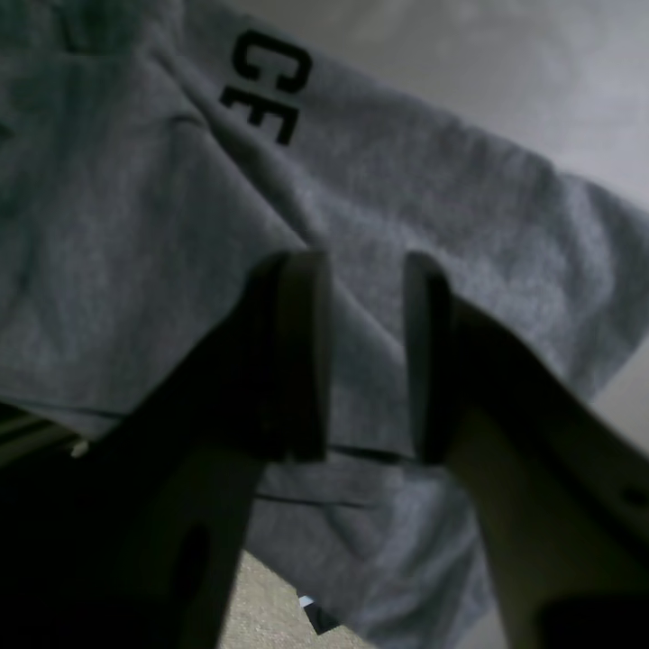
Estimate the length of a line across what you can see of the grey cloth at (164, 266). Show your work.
Physical size: about 19.3 cm
Edge pixels: (66, 424), (300, 48)
Apparent size = sqrt((300 - 66)^2 + (424 - 48)^2) = 443 px
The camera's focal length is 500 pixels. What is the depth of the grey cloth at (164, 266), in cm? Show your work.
Distance = focal length * physical size / apparent size = 500 * 19.3 / 443 = 21.8 cm
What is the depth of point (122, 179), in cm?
20.8
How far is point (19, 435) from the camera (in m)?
0.301
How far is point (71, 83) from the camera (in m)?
0.207
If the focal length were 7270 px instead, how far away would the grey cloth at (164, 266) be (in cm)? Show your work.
Distance = focal length * physical size / apparent size = 7270 * 19.3 / 443 = 316.7 cm
